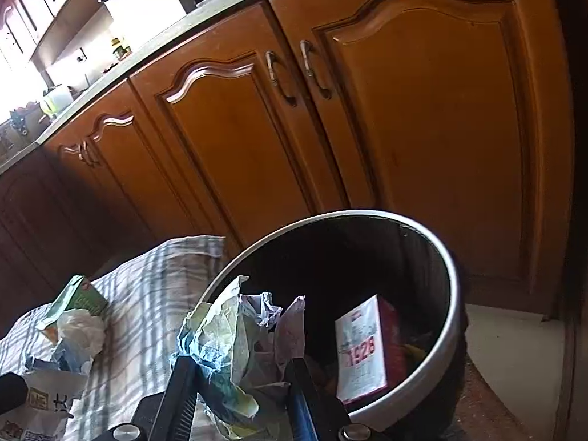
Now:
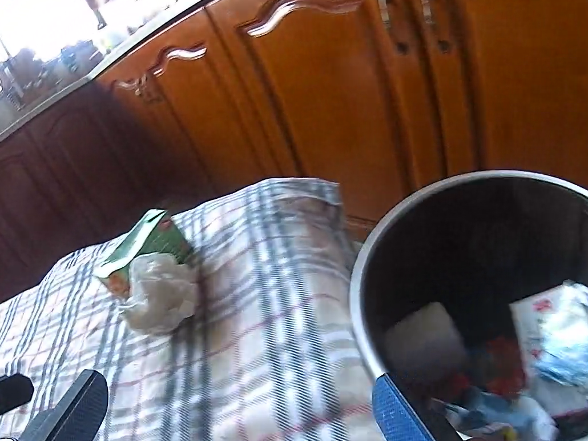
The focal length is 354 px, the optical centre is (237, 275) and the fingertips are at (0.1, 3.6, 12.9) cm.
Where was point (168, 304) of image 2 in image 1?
[82, 346]
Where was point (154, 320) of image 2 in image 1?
[73, 358]
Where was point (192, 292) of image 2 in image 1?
[98, 336]
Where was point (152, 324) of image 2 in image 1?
[72, 361]
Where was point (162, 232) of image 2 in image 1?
[83, 293]
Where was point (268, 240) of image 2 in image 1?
[152, 293]
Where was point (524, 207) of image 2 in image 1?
[354, 240]
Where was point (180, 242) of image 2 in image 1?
[97, 299]
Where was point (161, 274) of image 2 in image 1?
[77, 324]
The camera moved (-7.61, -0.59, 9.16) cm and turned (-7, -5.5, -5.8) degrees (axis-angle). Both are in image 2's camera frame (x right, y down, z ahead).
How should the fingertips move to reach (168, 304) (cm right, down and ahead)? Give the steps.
Match in image 1: (82, 346)
Lens distortion: too large to triangulate
Estimated depth ≈ 24.2 cm
Right of the camera = (x − centre x) × depth / focal length = (168 − 237) × 24.2 / 354 = -4.7 cm
Down from the camera = (y − centre y) × depth / focal length = (304 − 275) × 24.2 / 354 = 2.0 cm
From the fingertips = (right, down, depth) − fingertips = (-4.7, 2.0, 24.2) − (0.1, 3.6, 12.9) = (-4.8, -1.6, 11.3) cm
Between the fingers? no
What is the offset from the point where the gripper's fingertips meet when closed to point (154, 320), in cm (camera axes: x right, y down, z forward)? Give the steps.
Match in image 1: (73, 358)
Lens distortion: too large to triangulate
Estimated depth ≈ 24.3 cm
Right of the camera ≈ -5.9 cm
Down from the camera ≈ 3.1 cm
From the fingertips = (right, down, depth) − fingertips = (-5.9, 3.1, 24.3) − (0.1, 3.6, 12.9) = (-6.0, -0.5, 11.4) cm
Between the fingers? no
